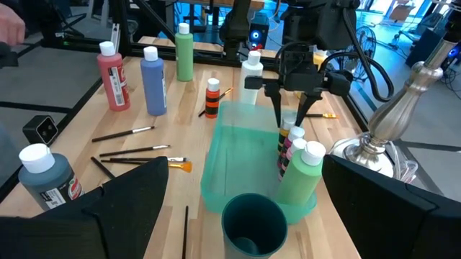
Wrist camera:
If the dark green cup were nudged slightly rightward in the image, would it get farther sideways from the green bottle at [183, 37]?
Yes
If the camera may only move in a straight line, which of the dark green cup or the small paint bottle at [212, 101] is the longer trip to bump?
The small paint bottle
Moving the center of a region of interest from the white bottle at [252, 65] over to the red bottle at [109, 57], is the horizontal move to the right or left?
Left
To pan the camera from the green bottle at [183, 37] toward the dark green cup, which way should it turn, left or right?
Right
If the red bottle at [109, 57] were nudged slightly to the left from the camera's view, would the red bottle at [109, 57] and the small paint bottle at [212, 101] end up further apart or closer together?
Further apart
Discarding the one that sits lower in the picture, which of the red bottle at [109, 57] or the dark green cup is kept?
The red bottle
